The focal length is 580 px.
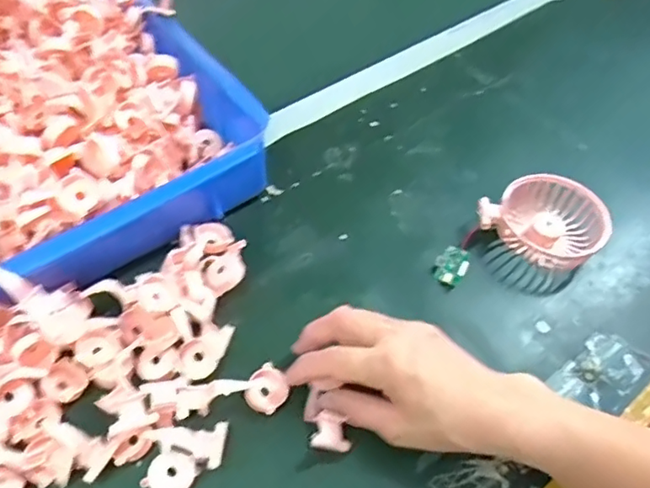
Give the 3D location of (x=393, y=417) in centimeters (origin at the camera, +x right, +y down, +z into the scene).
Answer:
(4.4, 11.3, 37.3)

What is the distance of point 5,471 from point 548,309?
0.41m

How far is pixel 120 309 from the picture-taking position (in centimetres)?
44.1

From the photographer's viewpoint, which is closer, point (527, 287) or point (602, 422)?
point (602, 422)

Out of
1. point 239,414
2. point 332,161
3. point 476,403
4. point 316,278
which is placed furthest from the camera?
point 332,161

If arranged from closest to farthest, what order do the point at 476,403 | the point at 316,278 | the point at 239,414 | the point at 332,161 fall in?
the point at 476,403
the point at 239,414
the point at 316,278
the point at 332,161

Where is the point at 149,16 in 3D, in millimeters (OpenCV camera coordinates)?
(-178, -230, 583)

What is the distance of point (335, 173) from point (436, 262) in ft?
0.45

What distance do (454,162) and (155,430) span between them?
14.51 inches

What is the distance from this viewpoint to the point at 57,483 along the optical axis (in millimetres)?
370

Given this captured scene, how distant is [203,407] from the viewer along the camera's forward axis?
40.1cm

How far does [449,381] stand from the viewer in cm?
36.1

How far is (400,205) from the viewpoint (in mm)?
529

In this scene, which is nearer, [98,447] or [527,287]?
[98,447]

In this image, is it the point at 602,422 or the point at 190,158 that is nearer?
the point at 602,422

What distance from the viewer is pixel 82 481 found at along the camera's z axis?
1.216 feet

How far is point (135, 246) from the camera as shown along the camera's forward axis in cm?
46.6

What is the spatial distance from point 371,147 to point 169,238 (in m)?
0.22

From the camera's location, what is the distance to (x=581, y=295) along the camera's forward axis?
19.04 inches

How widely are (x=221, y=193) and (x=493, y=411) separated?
271mm

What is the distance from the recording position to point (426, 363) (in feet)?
1.21

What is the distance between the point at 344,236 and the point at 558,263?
7.16 inches

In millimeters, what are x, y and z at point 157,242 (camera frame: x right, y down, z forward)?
(-138, -1, 476)
